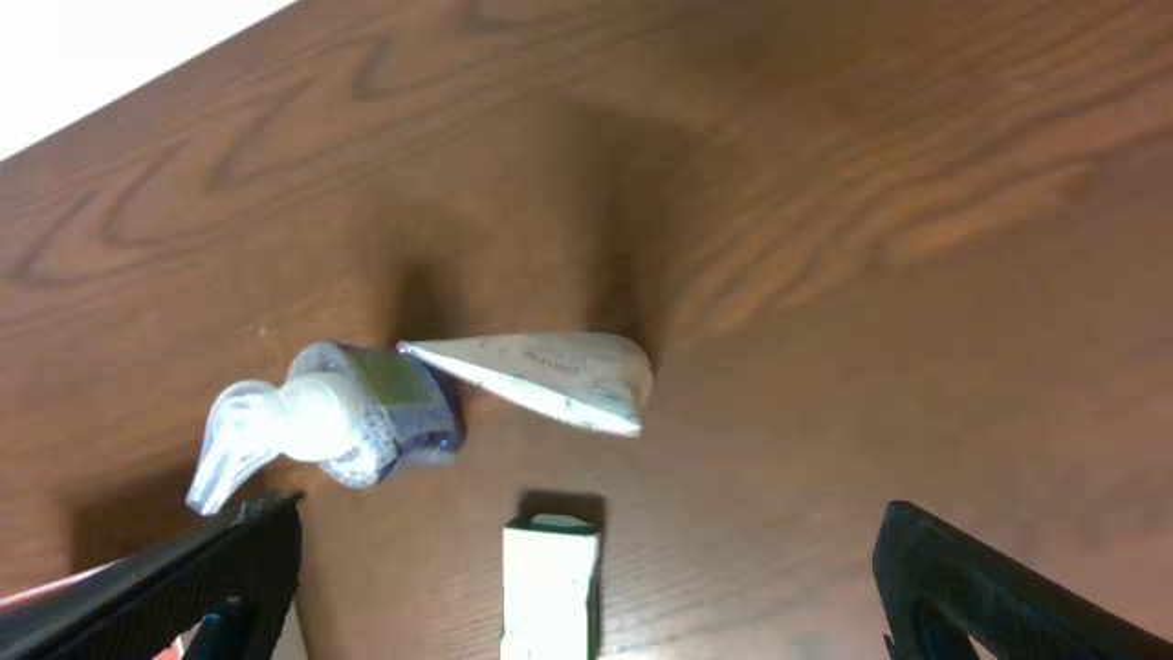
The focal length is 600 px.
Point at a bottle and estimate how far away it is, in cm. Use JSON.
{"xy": [360, 418], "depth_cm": 29.4}
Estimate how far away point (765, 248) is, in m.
0.367
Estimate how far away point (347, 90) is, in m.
0.438
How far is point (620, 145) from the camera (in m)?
0.392
